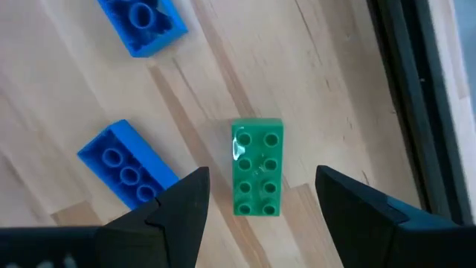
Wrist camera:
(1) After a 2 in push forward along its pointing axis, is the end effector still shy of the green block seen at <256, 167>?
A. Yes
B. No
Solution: B
